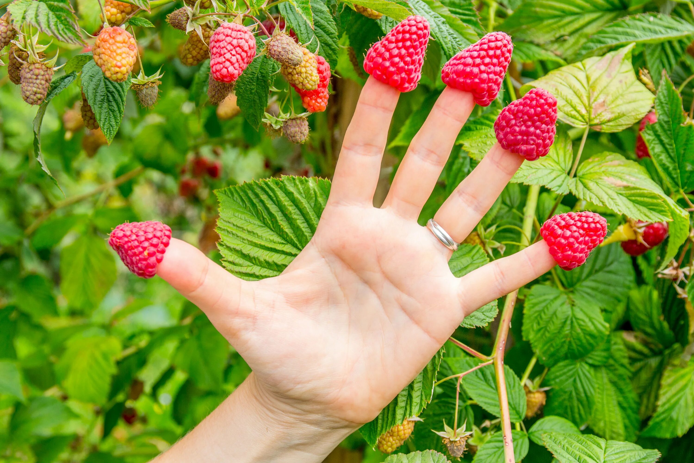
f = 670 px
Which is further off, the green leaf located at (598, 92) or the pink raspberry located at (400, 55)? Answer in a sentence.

When the green leaf located at (598, 92) and the pink raspberry located at (400, 55) are compared by camera distance, the farther is the green leaf.

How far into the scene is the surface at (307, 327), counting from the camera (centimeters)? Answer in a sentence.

The z-distance from the camera to the surface at (307, 327) is 35.6 centimeters.

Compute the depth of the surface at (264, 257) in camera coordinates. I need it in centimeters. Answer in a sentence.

From where the picture was taken, the surface at (264, 257) is about 39.0 centimeters away.

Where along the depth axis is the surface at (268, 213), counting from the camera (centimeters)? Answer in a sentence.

The distance from the camera to the surface at (268, 213) comes out to 39.9 centimeters.

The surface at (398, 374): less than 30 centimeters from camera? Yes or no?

No

